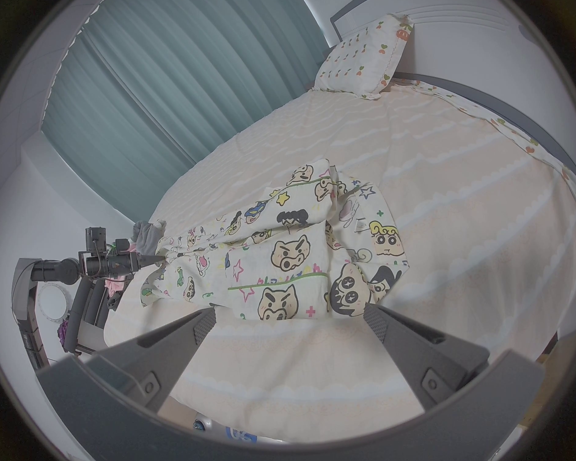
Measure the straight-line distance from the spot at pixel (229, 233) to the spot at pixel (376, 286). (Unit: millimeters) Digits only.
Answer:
244
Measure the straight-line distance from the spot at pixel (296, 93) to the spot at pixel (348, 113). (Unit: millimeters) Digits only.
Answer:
1196
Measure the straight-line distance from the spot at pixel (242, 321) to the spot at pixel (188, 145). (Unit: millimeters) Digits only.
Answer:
1781
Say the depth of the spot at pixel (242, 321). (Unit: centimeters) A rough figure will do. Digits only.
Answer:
19
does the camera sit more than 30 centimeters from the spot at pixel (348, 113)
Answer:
yes
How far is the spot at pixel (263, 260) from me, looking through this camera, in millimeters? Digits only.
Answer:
188
